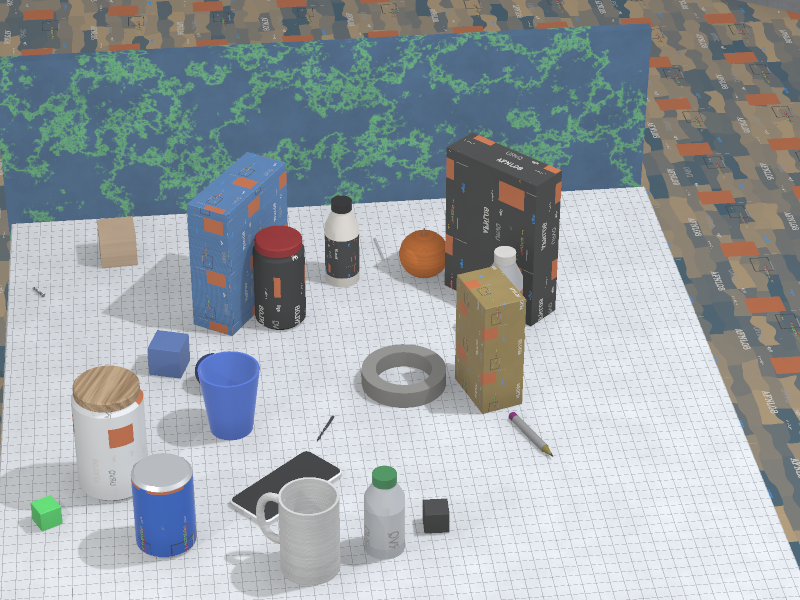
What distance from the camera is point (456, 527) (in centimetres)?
278.7

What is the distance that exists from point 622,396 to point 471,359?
0.214 metres

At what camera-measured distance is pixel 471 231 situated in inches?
124.10

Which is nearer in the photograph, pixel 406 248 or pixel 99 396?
pixel 99 396

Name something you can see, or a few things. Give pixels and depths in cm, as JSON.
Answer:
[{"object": "box", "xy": [503, 215], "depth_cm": 309.4}, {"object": "jar", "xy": [108, 430], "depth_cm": 276.0}]

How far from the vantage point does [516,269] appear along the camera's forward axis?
3068 millimetres

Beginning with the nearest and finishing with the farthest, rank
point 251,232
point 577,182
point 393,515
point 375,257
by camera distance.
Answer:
point 393,515, point 251,232, point 375,257, point 577,182

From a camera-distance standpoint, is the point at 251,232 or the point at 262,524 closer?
the point at 262,524

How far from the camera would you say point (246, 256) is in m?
3.106

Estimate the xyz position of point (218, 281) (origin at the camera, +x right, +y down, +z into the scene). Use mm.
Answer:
(-249, -25, 3090)

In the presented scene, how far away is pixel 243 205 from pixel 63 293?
13.23 inches

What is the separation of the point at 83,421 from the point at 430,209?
2.740ft

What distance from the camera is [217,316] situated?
3.125 metres

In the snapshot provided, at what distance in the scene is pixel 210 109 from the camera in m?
3.387

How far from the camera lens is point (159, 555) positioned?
273.0 cm

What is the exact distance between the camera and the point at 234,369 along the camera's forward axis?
2946 millimetres

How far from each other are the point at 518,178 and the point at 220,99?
0.563m

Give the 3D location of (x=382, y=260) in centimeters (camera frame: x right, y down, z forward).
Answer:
(-2.6, -5.8, 329.2)
